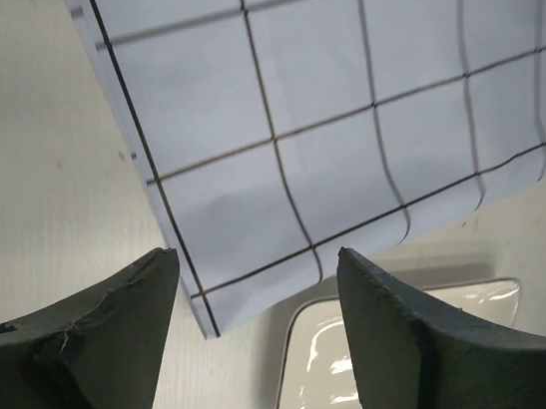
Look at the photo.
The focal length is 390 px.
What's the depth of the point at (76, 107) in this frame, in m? 0.216 m
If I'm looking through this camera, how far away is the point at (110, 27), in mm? 212 mm
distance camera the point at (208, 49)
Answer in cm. 23.4 cm
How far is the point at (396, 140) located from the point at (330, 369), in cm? 19.5 cm
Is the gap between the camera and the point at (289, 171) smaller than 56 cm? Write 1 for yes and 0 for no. 1
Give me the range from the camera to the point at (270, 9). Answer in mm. 242 mm
